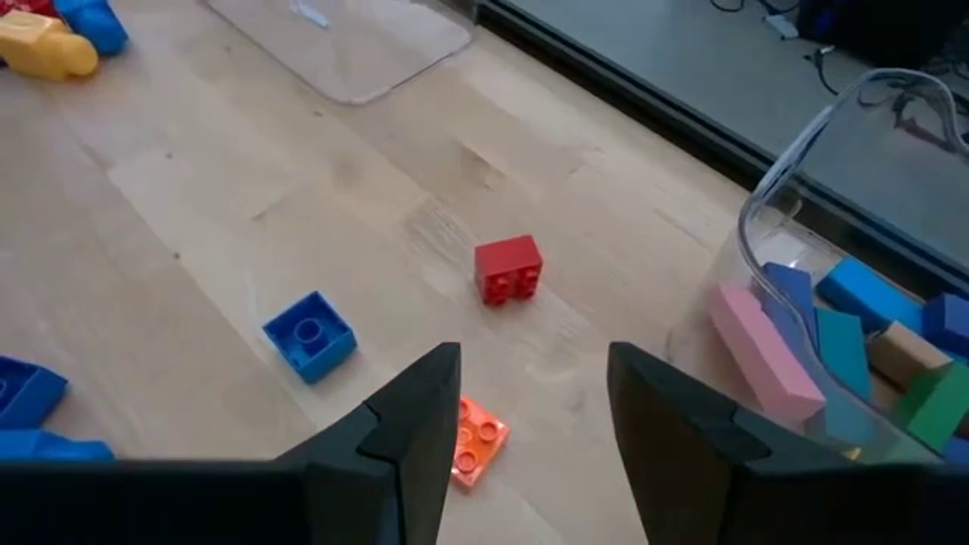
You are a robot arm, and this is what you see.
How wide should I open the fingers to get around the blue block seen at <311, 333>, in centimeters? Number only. 3.3
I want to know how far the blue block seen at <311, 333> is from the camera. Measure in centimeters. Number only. 24.8
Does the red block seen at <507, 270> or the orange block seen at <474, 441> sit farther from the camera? red block
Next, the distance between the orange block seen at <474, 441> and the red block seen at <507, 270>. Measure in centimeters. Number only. 8.6
